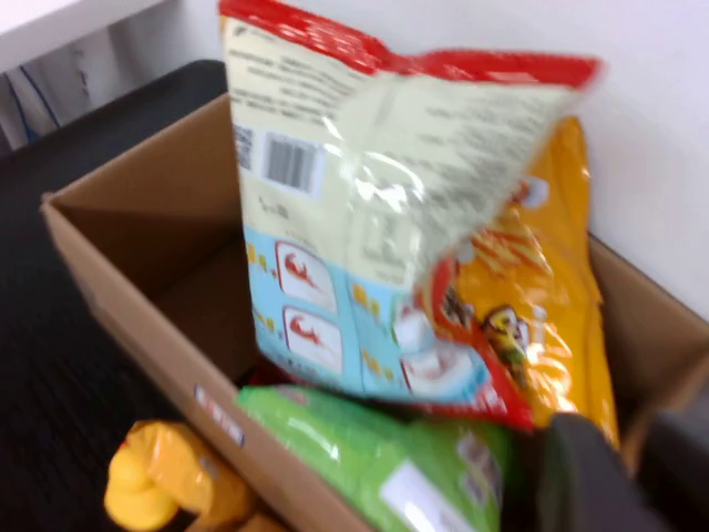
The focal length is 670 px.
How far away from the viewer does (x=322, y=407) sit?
0.309 m

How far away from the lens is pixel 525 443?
38.8 centimetres

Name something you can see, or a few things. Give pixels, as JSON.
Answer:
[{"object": "shrimp-chip bag", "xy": [366, 244]}]

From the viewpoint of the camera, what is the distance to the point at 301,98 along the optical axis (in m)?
0.253

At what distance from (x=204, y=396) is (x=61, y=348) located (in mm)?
175

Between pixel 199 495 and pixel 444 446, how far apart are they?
154 mm

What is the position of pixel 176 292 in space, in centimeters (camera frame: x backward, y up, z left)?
(-51.4, -0.9, 13.4)

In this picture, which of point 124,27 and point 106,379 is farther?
point 124,27

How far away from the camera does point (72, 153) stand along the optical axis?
1.851 ft

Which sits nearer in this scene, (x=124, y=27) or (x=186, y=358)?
(x=186, y=358)

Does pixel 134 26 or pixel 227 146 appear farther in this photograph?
pixel 134 26

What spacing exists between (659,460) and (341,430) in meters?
0.201

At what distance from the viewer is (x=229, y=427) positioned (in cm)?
35.2

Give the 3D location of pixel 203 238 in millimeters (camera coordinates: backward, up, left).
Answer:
(-505, 31, 112)

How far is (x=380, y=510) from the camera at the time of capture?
284 mm

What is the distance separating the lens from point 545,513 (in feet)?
0.371

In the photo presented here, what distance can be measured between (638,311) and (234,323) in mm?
278

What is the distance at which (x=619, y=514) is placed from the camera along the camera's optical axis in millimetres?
83
